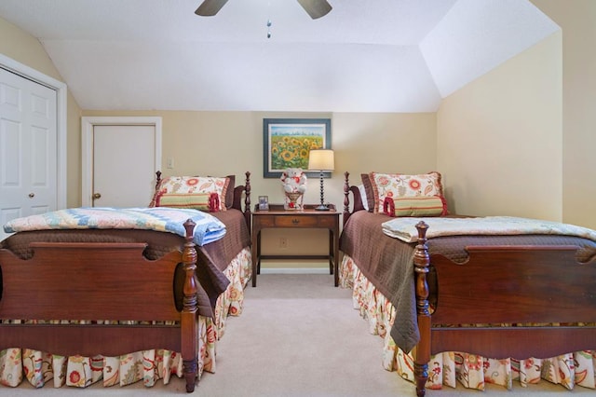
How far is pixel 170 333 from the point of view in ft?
4.57

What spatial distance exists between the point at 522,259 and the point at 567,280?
222 mm

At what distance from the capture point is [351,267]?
2.83 metres

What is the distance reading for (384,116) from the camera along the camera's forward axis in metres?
3.51

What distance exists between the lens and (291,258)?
346cm

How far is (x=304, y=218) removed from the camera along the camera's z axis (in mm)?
2973

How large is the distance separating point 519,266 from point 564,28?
158 centimetres

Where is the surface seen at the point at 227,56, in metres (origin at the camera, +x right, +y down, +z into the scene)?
(-0.67, -1.36, 3.01)

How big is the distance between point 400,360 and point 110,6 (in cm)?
309

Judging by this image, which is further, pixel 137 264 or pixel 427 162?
pixel 427 162

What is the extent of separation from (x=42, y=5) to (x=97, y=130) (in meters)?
1.31

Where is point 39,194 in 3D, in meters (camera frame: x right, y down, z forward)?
(-2.39, -0.04, 2.91)

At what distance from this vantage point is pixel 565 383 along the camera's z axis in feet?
4.61

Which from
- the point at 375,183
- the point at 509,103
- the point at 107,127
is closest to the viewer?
the point at 509,103

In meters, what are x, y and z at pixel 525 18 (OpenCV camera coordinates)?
(1.47, -1.16, 2.03)

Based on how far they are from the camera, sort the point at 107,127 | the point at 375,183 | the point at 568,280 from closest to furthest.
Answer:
the point at 568,280 → the point at 375,183 → the point at 107,127

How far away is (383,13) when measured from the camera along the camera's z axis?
96.7 inches

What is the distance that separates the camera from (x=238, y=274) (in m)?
2.49

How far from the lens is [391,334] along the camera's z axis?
55.6 inches

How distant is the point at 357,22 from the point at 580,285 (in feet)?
7.58

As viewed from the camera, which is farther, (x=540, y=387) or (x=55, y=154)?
(x=55, y=154)

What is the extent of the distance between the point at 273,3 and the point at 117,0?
1162 mm

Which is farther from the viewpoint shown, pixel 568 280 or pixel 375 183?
pixel 375 183
